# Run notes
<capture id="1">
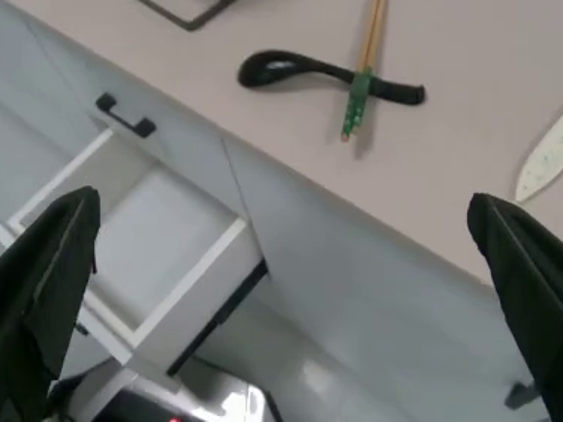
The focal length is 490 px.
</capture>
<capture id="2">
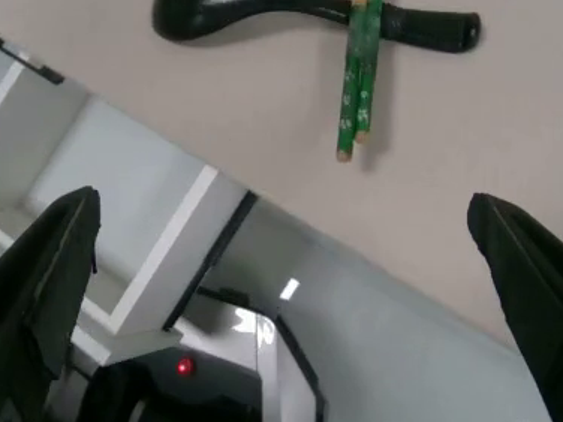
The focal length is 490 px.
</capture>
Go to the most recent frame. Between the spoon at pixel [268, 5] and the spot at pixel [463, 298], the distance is 177 millimeters.
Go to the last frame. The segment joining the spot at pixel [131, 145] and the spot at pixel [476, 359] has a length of 761 millimeters.
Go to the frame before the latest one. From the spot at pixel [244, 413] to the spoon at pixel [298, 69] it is 640 millimeters.
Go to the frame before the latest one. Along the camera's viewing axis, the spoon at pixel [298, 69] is 437 millimeters out.
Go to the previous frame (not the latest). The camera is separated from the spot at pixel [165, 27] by 503 millimeters.
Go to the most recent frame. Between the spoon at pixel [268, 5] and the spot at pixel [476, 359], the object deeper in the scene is the spot at pixel [476, 359].
